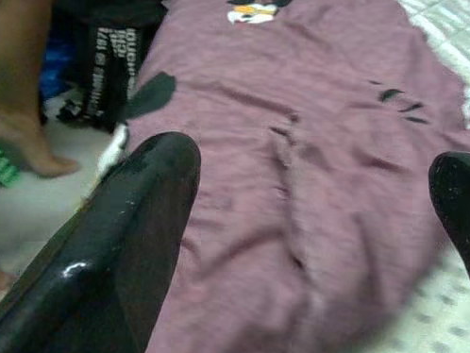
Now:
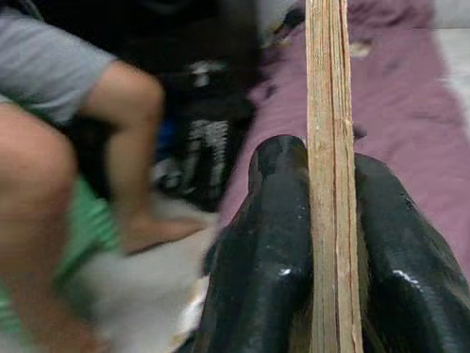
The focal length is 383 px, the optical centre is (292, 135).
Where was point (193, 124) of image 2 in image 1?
[95, 33]
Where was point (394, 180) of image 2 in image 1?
on the gripper
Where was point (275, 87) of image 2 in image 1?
out of view
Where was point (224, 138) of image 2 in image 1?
[132, 49]
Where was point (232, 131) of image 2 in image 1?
[142, 41]
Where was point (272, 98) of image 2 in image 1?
out of view
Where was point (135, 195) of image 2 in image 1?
[28, 108]
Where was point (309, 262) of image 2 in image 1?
on the gripper
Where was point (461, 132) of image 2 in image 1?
out of view
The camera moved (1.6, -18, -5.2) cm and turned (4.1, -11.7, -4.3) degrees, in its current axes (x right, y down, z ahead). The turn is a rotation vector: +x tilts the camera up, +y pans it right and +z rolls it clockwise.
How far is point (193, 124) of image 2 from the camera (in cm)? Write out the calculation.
Same point in image 1: (95, 33)
Lens distortion: small
Without the rotation = (95, 33) rotated by (-4.1, 11.7, 4.3) degrees = (194, 58)
Shift in y = 58 - 124 = -66 px
Pixels from centre = 58 - 135 = -77 px
Depth = (focal length × move down - pixels from centre × move ahead) / shift = (383 × (-18) - (-77) × (-5.2)) / (-66) = (-6894 - 400.4) / (-66) = -7294.4 / (-66) = 110.5 cm
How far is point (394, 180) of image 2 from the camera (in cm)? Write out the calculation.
Same point in image 1: it moves with the camera, so can't triangulate
Depth by eye ≈ 7.7 cm
